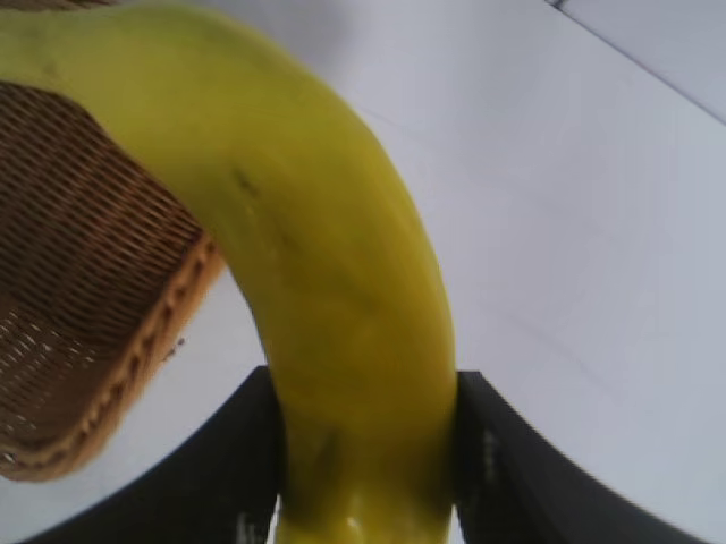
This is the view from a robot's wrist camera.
Can you tell how far the point at column 632, row 154 is from the camera?
Roughly 37 cm.
is the point at column 467, row 265 closer than 70 cm to the camera
Answer yes or no.
Yes.
distance from camera to the point at column 613, row 35?
Roughly 37 cm.
